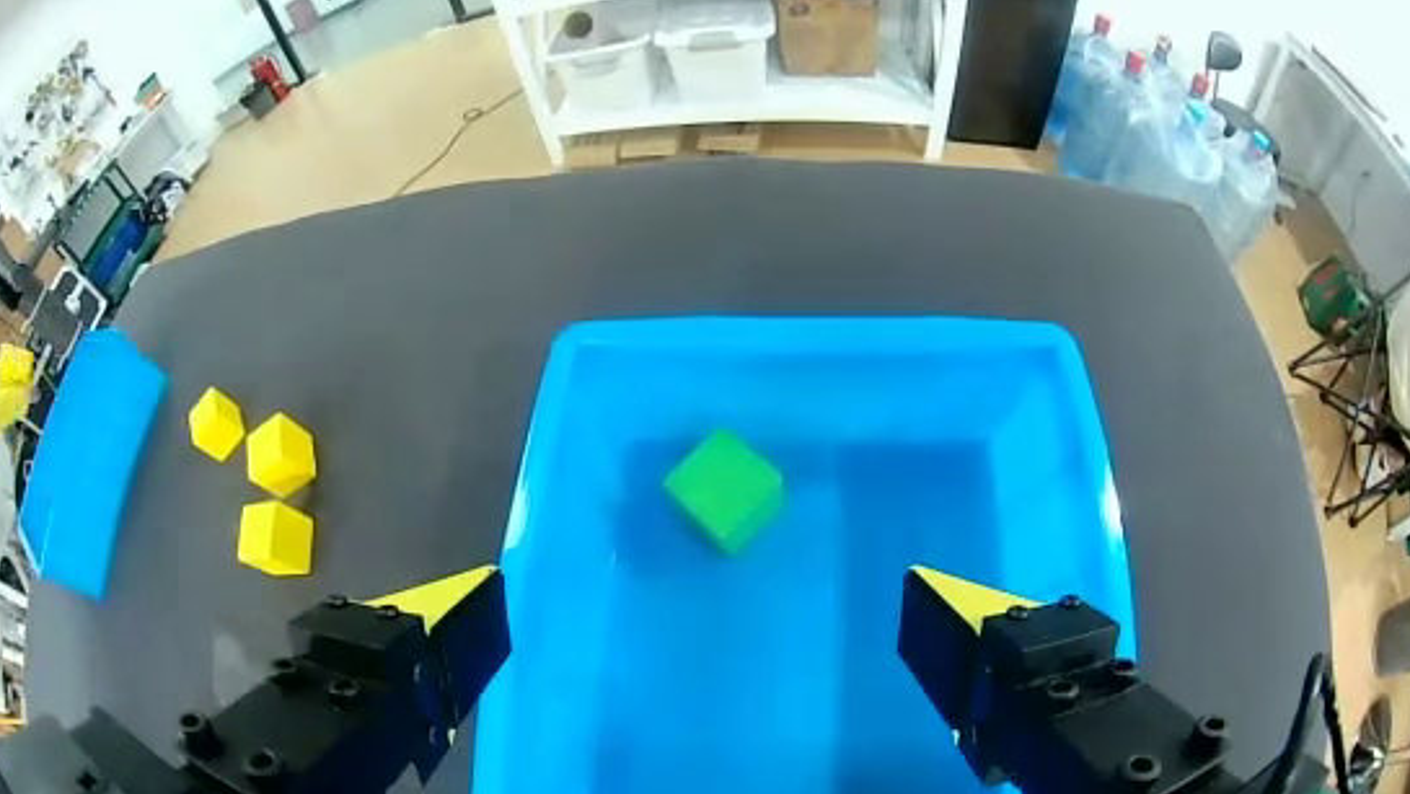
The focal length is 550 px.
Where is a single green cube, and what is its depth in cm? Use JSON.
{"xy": [725, 490], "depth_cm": 18.1}
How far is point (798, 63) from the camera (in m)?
1.30
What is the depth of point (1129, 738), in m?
0.05
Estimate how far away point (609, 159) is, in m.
1.43
